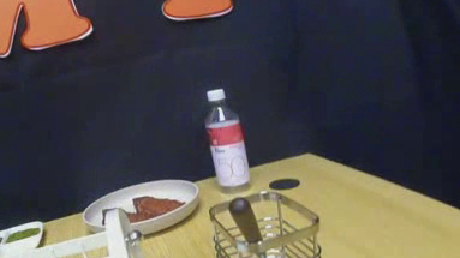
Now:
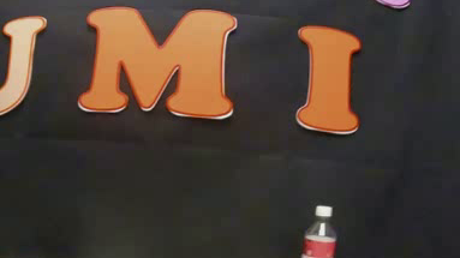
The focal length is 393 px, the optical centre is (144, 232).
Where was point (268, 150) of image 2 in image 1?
[145, 53]
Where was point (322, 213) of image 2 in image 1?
[215, 97]
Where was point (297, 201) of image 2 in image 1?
[191, 93]
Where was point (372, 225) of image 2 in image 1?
[282, 95]
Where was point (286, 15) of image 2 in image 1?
out of view
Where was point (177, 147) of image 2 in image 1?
[49, 80]
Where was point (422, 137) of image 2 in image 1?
[308, 3]
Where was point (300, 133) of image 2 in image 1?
[173, 27]
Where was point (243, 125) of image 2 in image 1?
[108, 37]
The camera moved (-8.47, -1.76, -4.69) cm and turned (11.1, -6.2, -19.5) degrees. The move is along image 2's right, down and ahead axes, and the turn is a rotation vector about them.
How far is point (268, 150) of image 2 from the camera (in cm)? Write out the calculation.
Same point in image 1: (145, 53)
Lens distortion: too large to triangulate
Depth ~ 80.7 cm
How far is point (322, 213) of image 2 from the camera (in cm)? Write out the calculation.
Same point in image 1: (215, 97)
Lens distortion: too large to triangulate
Depth ~ 66.0 cm
